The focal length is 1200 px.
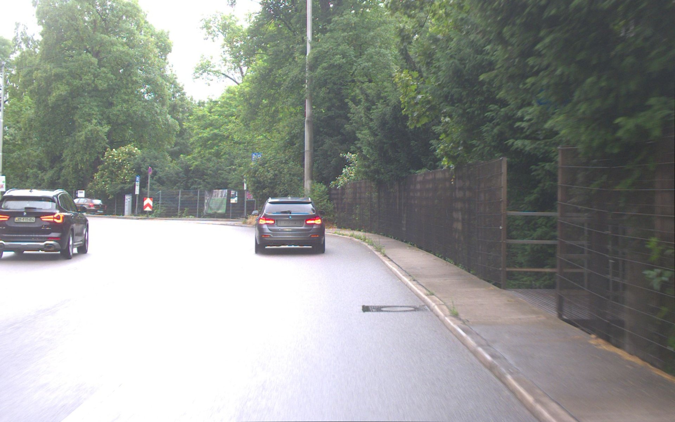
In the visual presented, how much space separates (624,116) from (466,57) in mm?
9113

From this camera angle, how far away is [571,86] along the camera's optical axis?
34.8 ft

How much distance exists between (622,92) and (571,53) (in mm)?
523

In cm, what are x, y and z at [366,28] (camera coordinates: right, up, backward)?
(146, 841, -5719)

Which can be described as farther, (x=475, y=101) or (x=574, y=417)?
(x=475, y=101)

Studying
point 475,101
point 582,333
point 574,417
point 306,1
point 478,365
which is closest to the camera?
point 574,417

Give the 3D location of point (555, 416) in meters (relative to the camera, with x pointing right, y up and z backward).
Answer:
(1.44, -1.36, -7.85)

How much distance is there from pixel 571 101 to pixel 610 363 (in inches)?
96.4

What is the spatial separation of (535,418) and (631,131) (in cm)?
268

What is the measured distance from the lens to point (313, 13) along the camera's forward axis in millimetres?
57671

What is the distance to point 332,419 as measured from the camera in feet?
26.7

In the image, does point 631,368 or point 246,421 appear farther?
point 631,368

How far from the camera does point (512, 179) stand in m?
21.6

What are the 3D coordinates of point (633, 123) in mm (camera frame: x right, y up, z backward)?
(2439, 677, -9849)

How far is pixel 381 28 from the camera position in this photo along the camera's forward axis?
55738 mm

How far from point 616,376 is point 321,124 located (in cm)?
4431

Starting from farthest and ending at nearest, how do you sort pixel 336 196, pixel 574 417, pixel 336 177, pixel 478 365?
pixel 336 177, pixel 336 196, pixel 478 365, pixel 574 417

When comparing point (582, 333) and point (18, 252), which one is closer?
point (582, 333)

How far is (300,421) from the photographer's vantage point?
26.3 ft

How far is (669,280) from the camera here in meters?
9.36

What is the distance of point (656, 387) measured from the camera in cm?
873

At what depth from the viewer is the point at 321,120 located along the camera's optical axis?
5328 centimetres

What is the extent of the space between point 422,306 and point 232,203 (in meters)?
63.1
